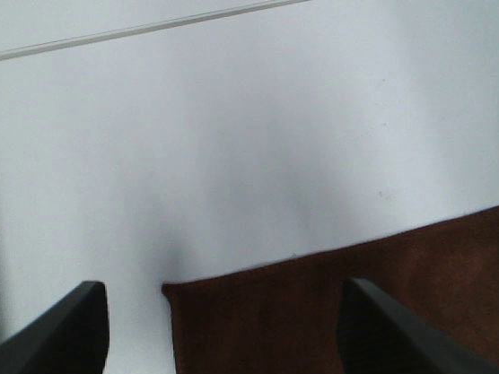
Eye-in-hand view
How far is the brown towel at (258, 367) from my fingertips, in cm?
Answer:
12.1 cm
